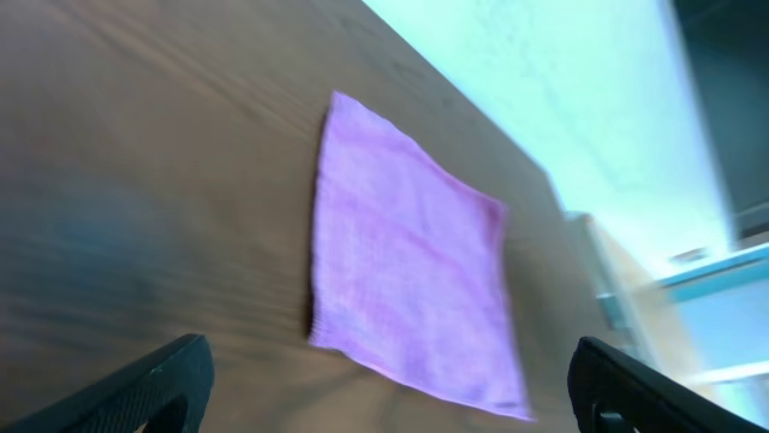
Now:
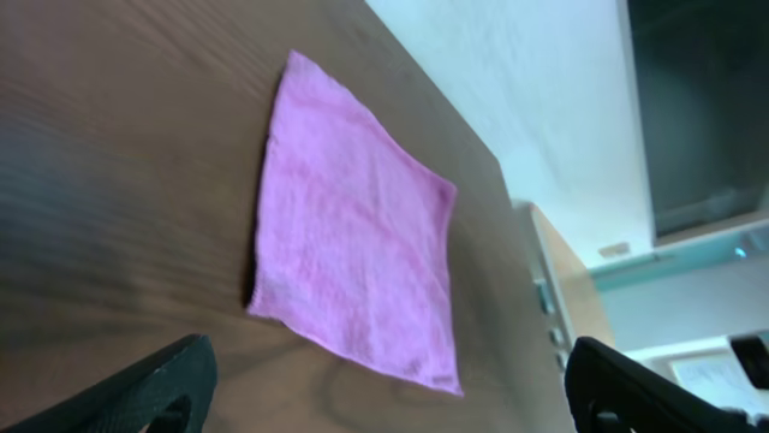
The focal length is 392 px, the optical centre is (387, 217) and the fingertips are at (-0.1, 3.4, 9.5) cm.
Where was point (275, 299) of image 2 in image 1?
[334, 330]
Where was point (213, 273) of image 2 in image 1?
[276, 308]
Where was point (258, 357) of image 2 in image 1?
[323, 388]
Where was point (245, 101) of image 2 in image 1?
[294, 144]
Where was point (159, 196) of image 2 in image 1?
[222, 239]
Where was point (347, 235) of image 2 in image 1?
[400, 262]
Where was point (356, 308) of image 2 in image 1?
[413, 335]
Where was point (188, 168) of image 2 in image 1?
[247, 211]
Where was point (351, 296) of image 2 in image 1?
[407, 323]
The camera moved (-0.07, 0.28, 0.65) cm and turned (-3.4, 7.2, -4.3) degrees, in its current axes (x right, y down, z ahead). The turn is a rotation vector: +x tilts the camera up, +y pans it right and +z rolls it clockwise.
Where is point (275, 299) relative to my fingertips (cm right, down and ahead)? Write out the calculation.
Same point in image 1: (334, 330)
Lens distortion: small
Without the rotation = (334, 330) rotated by (3.4, -7.2, 4.3) degrees = (276, 302)
Parallax in y = 302 − 299 = 3 px, too small to triangulate
Depth by eye ≈ 26.0 cm
Right of the camera = (x − centre x) × depth / focal length = (275 − 387) × 26.0 / 392 = -7.4 cm
Down from the camera = (y − centre y) × depth / focal length = (299 − 217) × 26.0 / 392 = 5.4 cm
From the fingertips = (right, down, depth) − fingertips = (-7.4, 5.4, 26.0) − (-0.1, 3.4, 9.5) = (-7.3, 2.0, 16.5) cm
Between the fingers? no
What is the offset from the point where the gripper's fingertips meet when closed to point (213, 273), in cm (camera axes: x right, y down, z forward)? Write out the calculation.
Same point in image 1: (276, 308)
Lens distortion: small
Without the rotation = (276, 308) rotated by (3.4, -7.2, 4.3) degrees = (216, 277)
Parallax in y = 277 − 273 = 4 px, too small to triangulate
Depth by eye ≈ 22.9 cm
Right of the camera = (x − centre x) × depth / focal length = (213 − 387) × 22.9 / 392 = -10.2 cm
Down from the camera = (y − centre y) × depth / focal length = (273 − 217) × 22.9 / 392 = 3.3 cm
From the fingertips = (right, down, depth) − fingertips = (-10.2, 3.3, 22.9) − (-0.1, 3.4, 9.5) = (-10.1, -0.1, 13.4) cm
Between the fingers? no
